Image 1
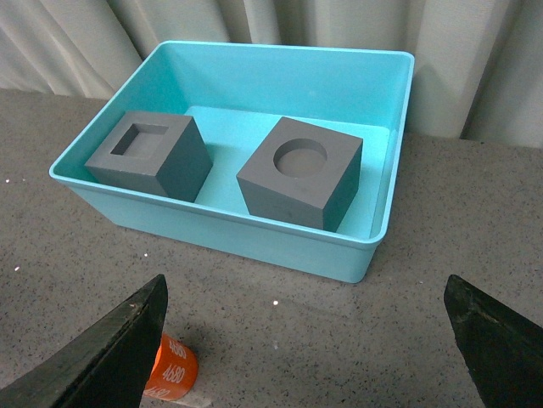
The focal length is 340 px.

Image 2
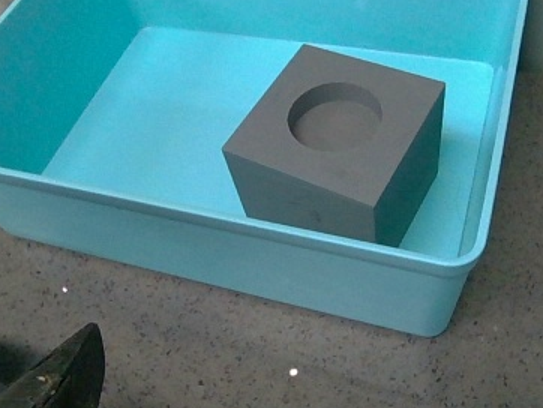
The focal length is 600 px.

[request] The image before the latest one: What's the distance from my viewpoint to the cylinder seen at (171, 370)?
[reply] 25.2 centimetres
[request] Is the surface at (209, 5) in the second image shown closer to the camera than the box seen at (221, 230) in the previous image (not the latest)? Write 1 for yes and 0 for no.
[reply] 0
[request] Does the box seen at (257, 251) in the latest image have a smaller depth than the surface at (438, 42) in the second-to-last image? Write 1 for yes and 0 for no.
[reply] 1
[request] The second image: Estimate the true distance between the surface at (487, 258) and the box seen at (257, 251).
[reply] 14.3 centimetres
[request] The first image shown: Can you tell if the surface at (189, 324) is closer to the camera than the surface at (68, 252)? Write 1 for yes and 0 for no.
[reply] 1
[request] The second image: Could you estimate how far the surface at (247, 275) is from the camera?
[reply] 32.6 centimetres
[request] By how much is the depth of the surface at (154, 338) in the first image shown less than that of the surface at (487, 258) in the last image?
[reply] 25.6 centimetres
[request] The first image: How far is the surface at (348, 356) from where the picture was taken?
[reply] 28.8 centimetres
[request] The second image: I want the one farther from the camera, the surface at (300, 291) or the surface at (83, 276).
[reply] The surface at (83, 276)
